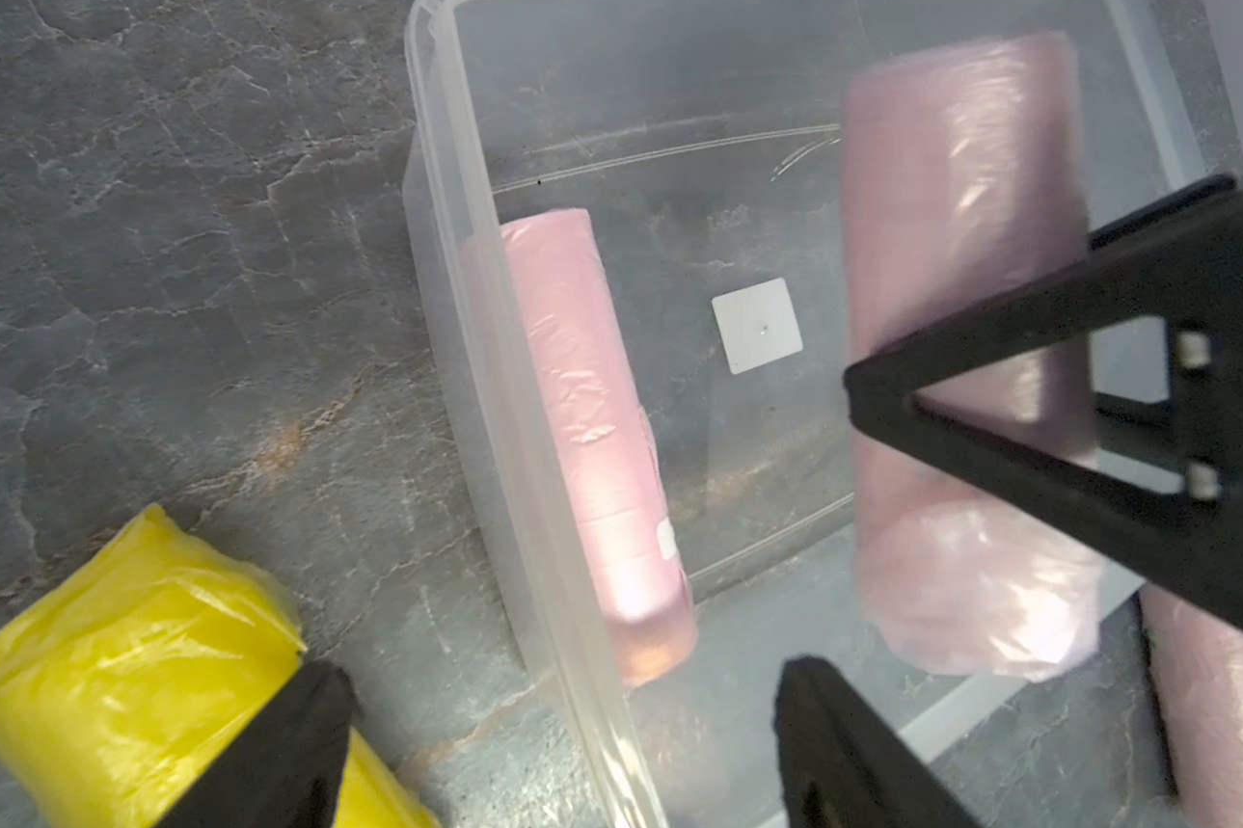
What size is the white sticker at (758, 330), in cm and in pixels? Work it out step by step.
True span ≈ 3.1 cm
Opposite edges: (746, 287), (768, 363)
Apparent span = √((768 − 746)² + (363 − 287)²) = 79 px
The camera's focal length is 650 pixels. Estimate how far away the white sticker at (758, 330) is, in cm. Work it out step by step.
Distance = focal length × true span ÷ apparent span = 650 × 3.1 ÷ 79 = 25.5 cm
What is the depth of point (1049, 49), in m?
0.127
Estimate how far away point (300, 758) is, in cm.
8.0
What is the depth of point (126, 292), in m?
0.185
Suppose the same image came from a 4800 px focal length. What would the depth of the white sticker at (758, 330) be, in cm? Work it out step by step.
Distance = focal length × true span ÷ apparent span = 4800 × 3.1 ÷ 79 = 188.4 cm
